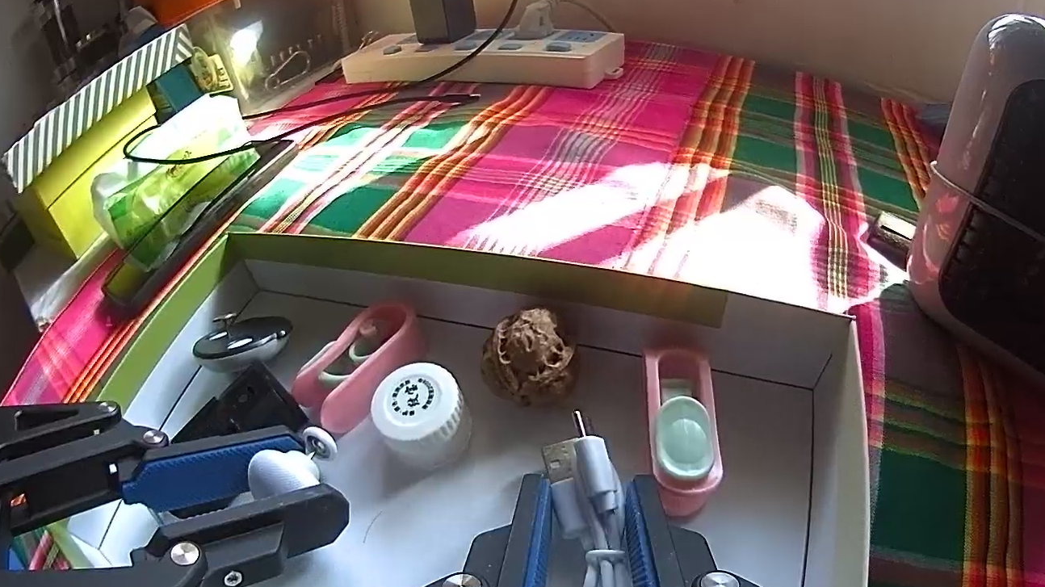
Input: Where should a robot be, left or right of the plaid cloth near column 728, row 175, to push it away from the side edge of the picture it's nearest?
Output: right
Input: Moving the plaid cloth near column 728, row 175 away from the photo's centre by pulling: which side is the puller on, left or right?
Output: right
